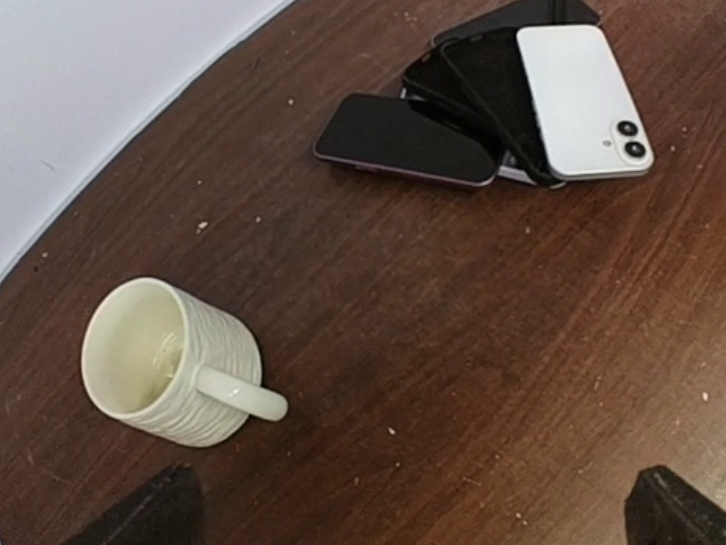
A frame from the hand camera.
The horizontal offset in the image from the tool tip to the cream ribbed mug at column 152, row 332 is 7.5in to the left.
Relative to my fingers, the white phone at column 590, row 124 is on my right.
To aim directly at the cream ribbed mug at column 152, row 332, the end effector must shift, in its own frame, down.
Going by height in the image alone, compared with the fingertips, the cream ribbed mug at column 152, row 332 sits higher.
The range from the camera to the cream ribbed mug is 13.5in.
